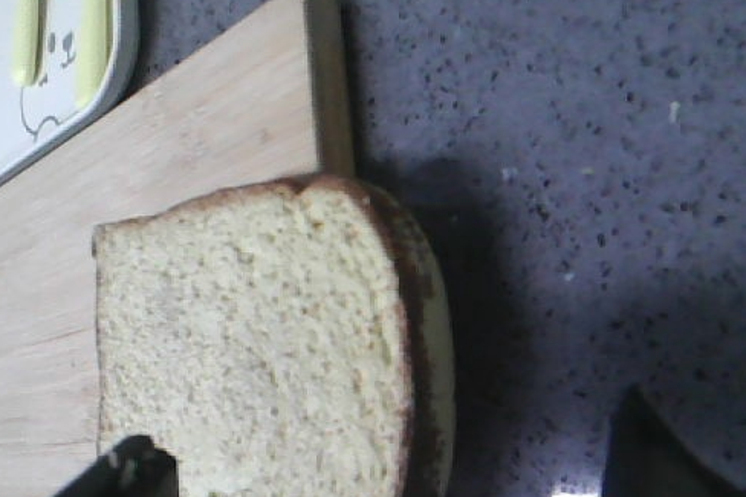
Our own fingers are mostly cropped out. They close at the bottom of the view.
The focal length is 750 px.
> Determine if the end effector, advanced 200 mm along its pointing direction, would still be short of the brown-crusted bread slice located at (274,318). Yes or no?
no
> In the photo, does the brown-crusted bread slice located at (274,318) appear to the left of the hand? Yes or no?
yes
